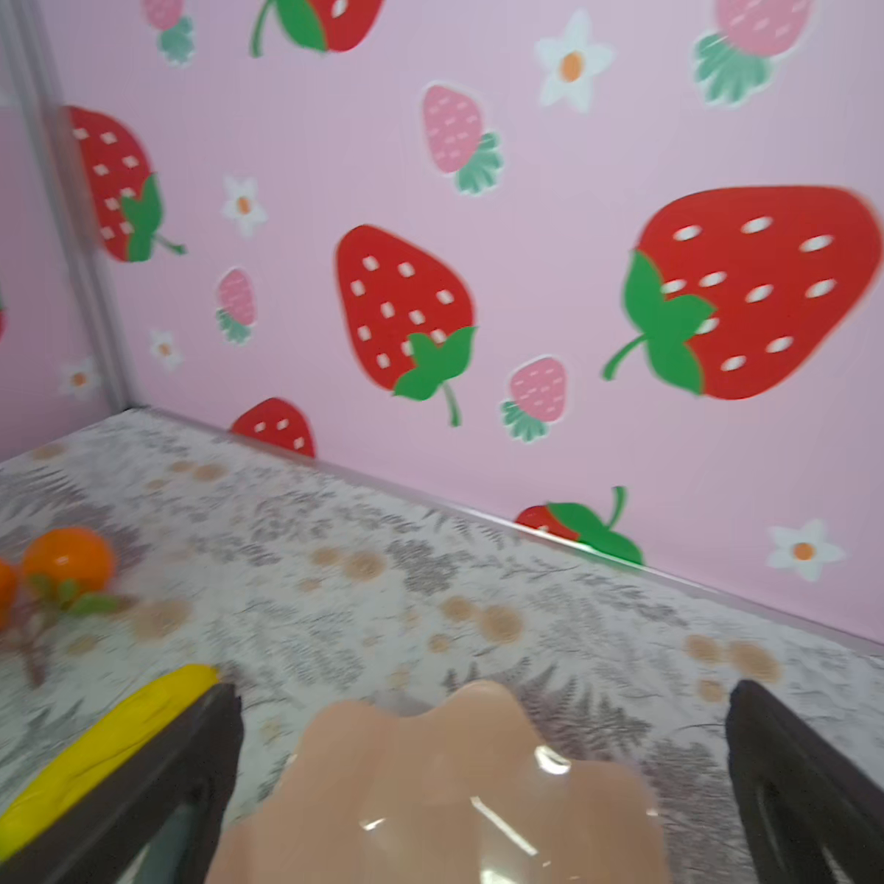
how far in front of the tool tip is the smooth yellow oblong fake fruit near 151,707, along the approach
Answer:
about 144 millimeters
sideways move needed to align with the smooth yellow oblong fake fruit near 151,707?
Answer:
206 millimeters left
